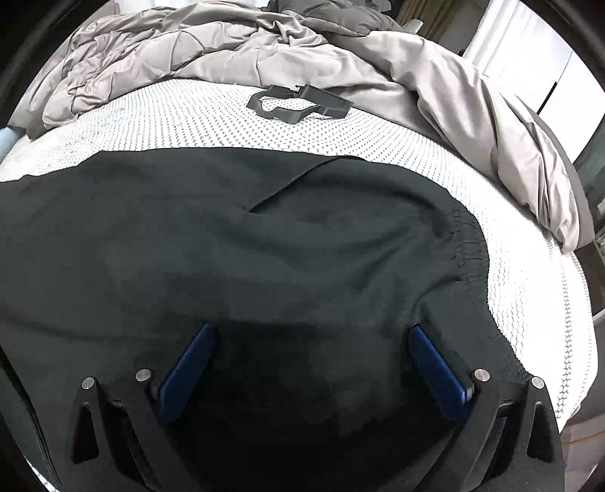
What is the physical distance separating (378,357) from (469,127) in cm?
47.5

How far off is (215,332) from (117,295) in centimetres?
6.9

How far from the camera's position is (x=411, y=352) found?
0.348ft

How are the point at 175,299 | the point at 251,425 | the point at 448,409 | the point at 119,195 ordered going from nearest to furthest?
the point at 448,409, the point at 251,425, the point at 175,299, the point at 119,195

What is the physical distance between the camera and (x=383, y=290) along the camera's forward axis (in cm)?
13.3

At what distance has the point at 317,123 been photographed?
0.959ft

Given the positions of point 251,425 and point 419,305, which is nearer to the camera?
point 251,425

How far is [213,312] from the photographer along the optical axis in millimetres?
112

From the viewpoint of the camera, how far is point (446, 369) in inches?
2.80

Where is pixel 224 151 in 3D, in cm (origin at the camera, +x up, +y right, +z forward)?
(9.9, -8.1, 18.7)

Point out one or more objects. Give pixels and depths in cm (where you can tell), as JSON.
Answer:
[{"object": "dark plastic bracket", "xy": [299, 104], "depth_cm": 32.6}, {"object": "grey duvet", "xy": [265, 49]}]

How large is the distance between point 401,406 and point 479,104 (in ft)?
1.69

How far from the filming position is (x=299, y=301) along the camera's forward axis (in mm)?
124

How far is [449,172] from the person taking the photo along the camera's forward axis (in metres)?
0.33

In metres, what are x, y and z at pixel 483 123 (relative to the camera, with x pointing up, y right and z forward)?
(0.268, 0.338, 0.306)

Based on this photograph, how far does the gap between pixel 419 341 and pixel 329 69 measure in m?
0.50

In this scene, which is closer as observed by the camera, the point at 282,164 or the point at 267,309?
the point at 267,309

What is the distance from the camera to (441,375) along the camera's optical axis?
73 mm
